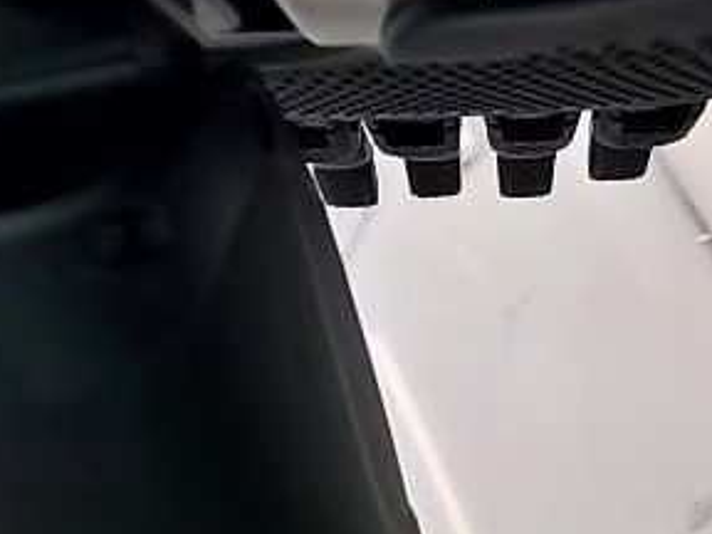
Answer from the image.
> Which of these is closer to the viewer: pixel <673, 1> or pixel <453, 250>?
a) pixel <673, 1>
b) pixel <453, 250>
a
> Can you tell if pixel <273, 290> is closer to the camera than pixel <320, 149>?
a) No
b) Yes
b
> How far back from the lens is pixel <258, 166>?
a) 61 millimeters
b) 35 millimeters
a
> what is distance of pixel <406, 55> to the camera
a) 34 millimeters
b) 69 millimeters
b
